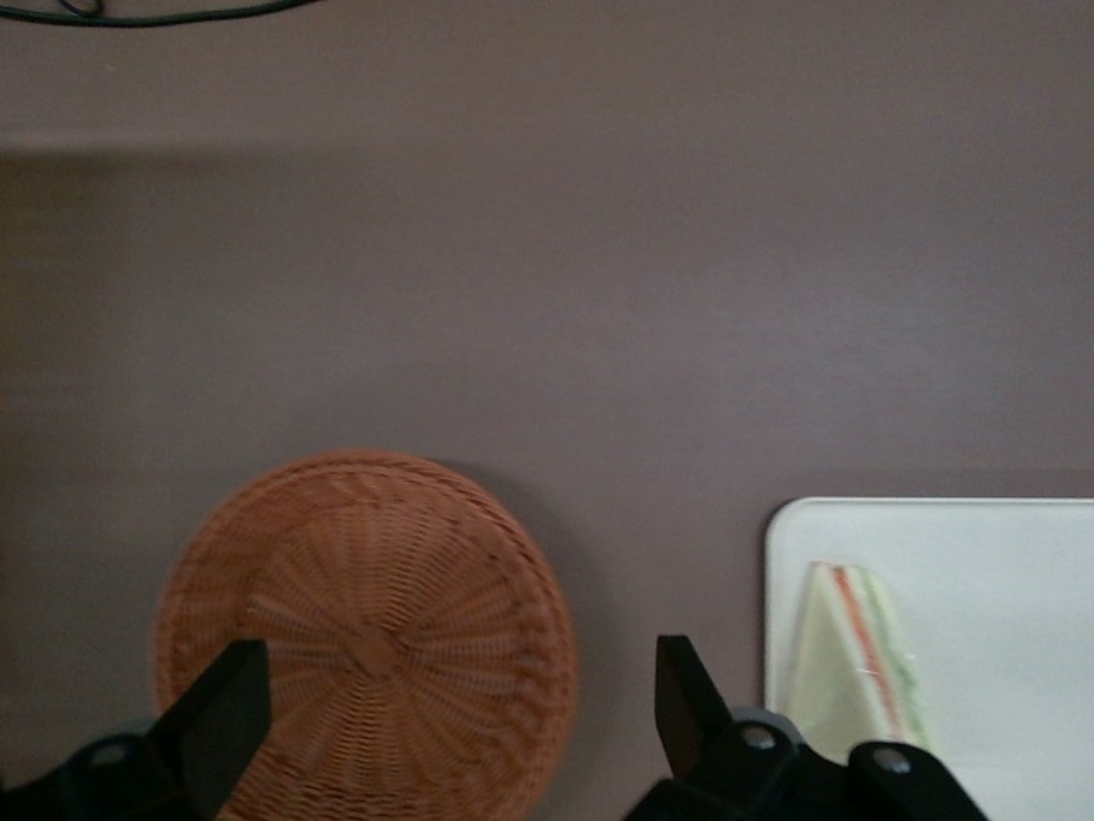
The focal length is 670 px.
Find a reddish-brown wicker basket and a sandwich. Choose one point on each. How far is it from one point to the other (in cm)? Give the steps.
Reddish-brown wicker basket: pixel (368, 635), depth ~ 48.9 cm
Sandwich: pixel (850, 659), depth ~ 45.7 cm
Offset in the image plane ~ 34.2 cm
Depth offset = 48.9 - 45.7 = 3.2 cm
Distance = sqrt(offset in the image plane**2 + depth offset**2) = sqrt(34.2**2 + 3.2**2) = 34.3 cm
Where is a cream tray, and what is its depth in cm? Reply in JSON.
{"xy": [1009, 582], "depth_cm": 47.2}
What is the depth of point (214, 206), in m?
0.52
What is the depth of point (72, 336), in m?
0.52
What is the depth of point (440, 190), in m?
0.51
